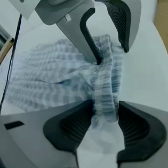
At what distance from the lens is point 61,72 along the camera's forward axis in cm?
16.0

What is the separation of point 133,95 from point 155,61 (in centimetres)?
7.4

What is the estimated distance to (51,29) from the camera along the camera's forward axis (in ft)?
1.140

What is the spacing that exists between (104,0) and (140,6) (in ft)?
0.159

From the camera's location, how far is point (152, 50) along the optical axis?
4.12 inches

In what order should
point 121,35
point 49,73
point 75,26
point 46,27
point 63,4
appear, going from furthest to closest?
1. point 46,27
2. point 49,73
3. point 121,35
4. point 75,26
5. point 63,4

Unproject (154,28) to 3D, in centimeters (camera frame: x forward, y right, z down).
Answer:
(11.2, 16.6, -12.8)

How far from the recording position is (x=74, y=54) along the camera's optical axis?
158 millimetres

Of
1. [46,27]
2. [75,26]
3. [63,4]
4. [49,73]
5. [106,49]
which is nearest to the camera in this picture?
[63,4]

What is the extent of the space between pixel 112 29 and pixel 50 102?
0.720ft

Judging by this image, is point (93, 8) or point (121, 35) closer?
point (93, 8)

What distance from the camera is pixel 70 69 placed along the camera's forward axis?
0.153m

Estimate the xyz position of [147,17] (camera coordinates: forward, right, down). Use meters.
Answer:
(0.323, 0.436, -0.462)

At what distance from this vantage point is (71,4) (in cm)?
5.7

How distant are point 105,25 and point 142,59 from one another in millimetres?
150

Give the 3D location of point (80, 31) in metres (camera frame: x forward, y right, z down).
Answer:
(0.085, -0.007, -0.061)

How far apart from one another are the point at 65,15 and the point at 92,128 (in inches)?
6.18

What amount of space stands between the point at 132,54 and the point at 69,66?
120mm

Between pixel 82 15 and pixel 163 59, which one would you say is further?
pixel 163 59

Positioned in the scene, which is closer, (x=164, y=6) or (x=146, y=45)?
(x=146, y=45)

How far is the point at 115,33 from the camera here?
6.17 inches

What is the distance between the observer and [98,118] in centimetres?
12.0

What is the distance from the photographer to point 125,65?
0.401ft
